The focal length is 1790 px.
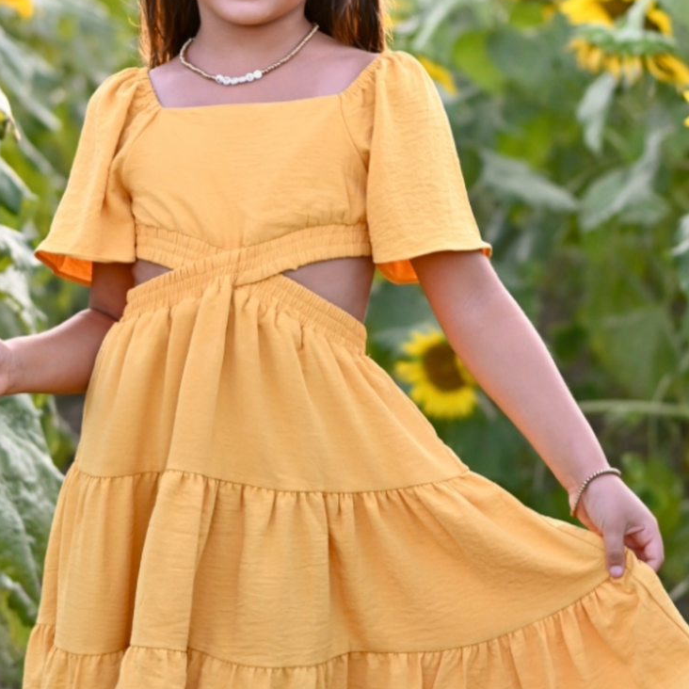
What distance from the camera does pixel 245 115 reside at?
1.84 meters

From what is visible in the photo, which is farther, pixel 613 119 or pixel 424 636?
pixel 613 119

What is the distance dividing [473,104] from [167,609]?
2770mm

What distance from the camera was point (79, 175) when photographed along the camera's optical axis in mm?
1928

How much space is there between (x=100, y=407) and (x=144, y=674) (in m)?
0.29

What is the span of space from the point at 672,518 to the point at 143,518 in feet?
5.96

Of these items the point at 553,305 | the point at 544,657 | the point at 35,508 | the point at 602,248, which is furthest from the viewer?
the point at 553,305

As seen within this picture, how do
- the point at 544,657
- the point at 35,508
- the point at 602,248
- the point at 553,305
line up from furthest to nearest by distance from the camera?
the point at 553,305 → the point at 602,248 → the point at 35,508 → the point at 544,657

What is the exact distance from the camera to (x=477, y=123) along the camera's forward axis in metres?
4.16

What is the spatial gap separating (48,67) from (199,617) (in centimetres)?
283

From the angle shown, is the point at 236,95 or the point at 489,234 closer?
the point at 236,95

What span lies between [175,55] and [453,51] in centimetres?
211

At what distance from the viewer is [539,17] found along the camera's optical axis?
4137 mm

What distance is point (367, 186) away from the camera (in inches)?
71.8

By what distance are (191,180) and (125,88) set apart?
17cm

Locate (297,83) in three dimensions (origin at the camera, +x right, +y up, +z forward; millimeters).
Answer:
(-49, 272, 1872)

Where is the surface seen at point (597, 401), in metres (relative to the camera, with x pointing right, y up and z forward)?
(0.58, -0.13, 4.11)

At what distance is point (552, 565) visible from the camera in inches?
70.6

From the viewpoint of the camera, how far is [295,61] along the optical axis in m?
1.89

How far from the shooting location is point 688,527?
136 inches

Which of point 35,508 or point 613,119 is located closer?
point 35,508

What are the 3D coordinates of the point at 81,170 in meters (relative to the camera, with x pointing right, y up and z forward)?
(-0.28, 0.19, 1.92)

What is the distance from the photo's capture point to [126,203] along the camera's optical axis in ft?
6.26
